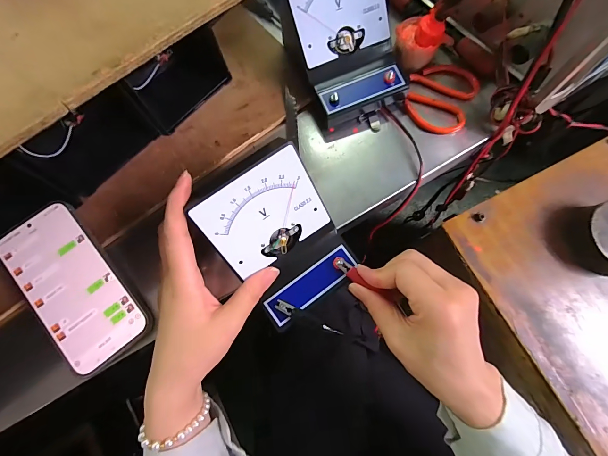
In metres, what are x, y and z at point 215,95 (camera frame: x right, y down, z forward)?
(-0.099, -0.150, 0.351)

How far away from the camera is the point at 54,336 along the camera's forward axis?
26.9 cm

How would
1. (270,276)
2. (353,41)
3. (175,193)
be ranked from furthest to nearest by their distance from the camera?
1. (353,41)
2. (270,276)
3. (175,193)

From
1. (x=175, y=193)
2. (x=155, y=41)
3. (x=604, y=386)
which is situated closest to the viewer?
(x=155, y=41)

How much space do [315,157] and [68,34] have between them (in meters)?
0.214

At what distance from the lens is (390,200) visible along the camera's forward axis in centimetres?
31.9

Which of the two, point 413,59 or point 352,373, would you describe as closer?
point 413,59

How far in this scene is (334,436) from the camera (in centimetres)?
42.2

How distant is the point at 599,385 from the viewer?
36.2cm

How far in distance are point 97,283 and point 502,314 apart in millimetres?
457

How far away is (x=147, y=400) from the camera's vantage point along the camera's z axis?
232 mm

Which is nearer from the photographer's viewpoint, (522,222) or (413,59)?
(413,59)

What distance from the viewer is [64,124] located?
280 millimetres

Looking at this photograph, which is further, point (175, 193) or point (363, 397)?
point (363, 397)

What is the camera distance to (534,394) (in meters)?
0.397

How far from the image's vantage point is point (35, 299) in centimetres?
27.8

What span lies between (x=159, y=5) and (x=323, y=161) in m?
0.186

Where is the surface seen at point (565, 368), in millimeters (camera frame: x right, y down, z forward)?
(314, 168, 367)

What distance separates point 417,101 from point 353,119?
75 mm

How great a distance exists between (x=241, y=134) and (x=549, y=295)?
0.431 m

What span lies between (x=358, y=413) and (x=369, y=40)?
18.45 inches

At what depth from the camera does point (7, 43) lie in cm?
19.7

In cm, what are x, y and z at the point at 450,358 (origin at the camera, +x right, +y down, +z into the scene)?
(10.4, 9.2, 21.7)
